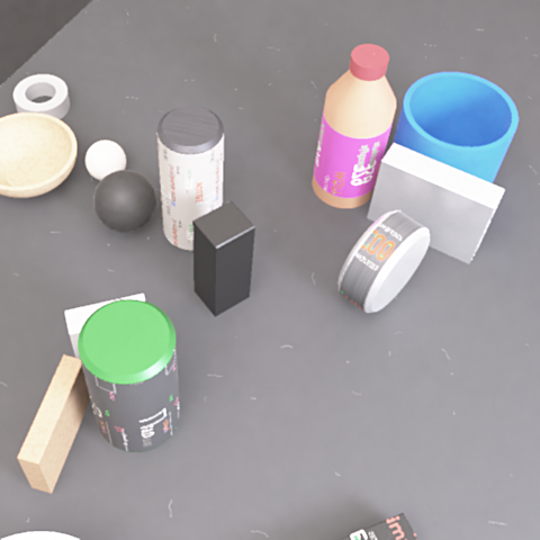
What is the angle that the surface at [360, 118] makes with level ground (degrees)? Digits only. 62
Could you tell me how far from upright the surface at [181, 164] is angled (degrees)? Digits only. 0
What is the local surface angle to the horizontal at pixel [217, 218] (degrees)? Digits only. 0
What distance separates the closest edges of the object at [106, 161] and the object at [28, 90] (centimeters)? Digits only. 7.4
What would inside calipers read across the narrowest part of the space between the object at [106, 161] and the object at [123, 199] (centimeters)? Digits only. 1.5
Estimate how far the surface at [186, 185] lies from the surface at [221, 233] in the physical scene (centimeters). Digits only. 6.2
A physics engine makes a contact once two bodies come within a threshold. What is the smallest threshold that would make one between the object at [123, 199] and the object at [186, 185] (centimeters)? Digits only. 0.7
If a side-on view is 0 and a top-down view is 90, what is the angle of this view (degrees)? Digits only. 54
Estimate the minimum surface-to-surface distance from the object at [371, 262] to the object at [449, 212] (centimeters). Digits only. 2.6
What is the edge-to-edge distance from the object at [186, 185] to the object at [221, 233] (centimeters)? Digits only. 3.1
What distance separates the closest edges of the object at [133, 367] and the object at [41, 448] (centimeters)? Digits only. 0.8
